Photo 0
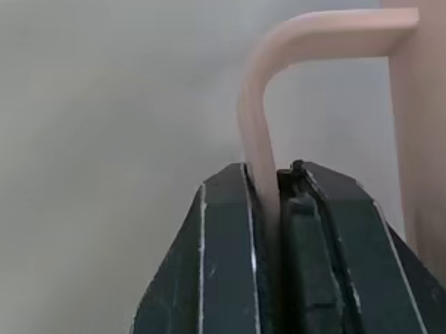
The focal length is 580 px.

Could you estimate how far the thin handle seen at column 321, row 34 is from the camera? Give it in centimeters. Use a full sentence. Along the camera's viewing axis, the thin handle seen at column 321, row 34 is 8.6cm out.
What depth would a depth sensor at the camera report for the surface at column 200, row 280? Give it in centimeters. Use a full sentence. The image puts the surface at column 200, row 280 at a depth of 6.5cm.
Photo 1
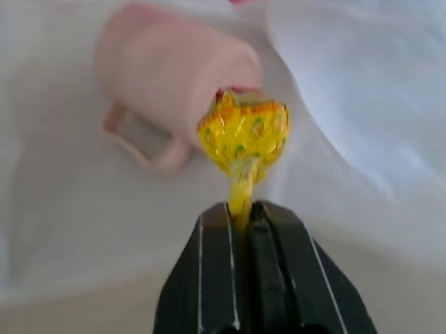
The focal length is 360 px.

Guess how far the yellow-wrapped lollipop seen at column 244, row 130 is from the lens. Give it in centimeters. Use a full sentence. Relative to the camera, the yellow-wrapped lollipop seen at column 244, row 130 sits at a depth of 9.9cm.
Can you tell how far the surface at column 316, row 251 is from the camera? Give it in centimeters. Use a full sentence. Seen from the camera, the surface at column 316, row 251 lies at a depth of 6.8cm.
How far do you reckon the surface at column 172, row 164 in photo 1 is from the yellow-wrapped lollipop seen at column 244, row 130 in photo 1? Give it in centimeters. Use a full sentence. The actual distance between the surface at column 172, row 164 in photo 1 and the yellow-wrapped lollipop seen at column 244, row 130 in photo 1 is close to 13.2cm.
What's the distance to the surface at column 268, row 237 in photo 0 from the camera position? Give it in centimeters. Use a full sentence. The range from the camera to the surface at column 268, row 237 in photo 0 is 7.9cm.
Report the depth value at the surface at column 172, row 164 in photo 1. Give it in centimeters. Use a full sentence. The surface at column 172, row 164 in photo 1 sits 22.5cm from the camera.
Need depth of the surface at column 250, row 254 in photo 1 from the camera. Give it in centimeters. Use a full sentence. The surface at column 250, row 254 in photo 1 is at a depth of 7.1cm.
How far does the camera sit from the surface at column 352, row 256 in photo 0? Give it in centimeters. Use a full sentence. The image puts the surface at column 352, row 256 in photo 0 at a depth of 6.8cm.
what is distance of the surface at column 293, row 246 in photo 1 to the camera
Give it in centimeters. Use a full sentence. Looking through the camera, the surface at column 293, row 246 in photo 1 is about 6.8cm away.
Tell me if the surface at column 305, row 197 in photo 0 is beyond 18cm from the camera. no
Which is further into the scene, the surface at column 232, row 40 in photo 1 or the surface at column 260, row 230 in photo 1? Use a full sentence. Of the two, the surface at column 232, row 40 in photo 1 and the surface at column 260, row 230 in photo 1, the farther is the surface at column 232, row 40 in photo 1.
